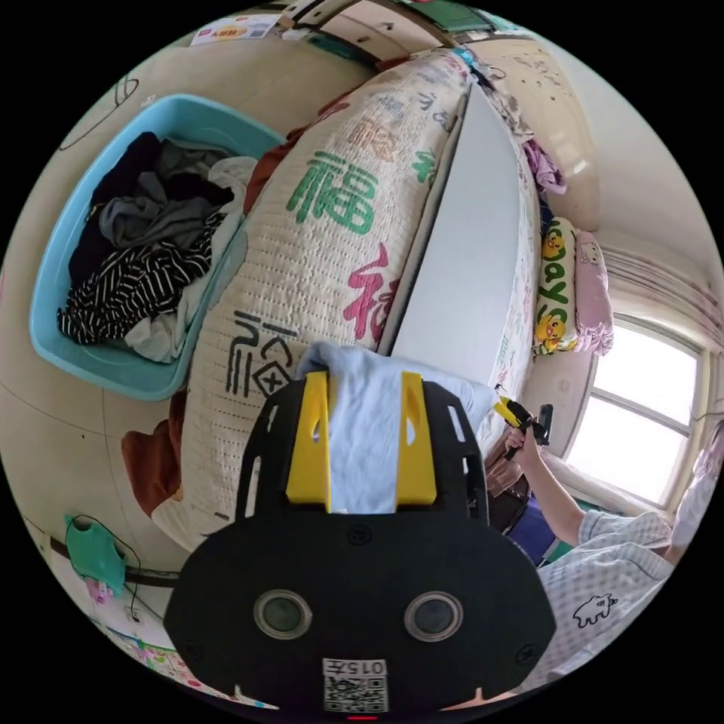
Operator: How far from the camera would you say point [449, 263] is? (Unit: cm) A rough figure will do.
Robot: 29
Operator: What is the distance between the camera and point [456, 478]? (Unit: cm) A rough figure will do.
Robot: 6
Operator: Work out how far point [323, 191] is from the camera's viewpoint. (Unit: cm) A rough figure will do.
Robot: 17
Operator: ok so point [480, 220] and point [320, 284], which one is further away from the camera in this shot
Robot: point [480, 220]
Operator: how far is point [323, 191] from point [456, 478] in real life
(Unit: cm) A rough figure will do.
Robot: 26
Operator: Work out how far point [320, 284] is from point [480, 220]. (Unit: cm) A rough figure will do.
Robot: 39
Operator: Estimate the camera's range to point [315, 250]. (Unit: cm) A rough figure will do.
Robot: 18
Operator: What is the depth value of point [540, 403]? (Unit: cm) A rough figure will do.
Robot: 142
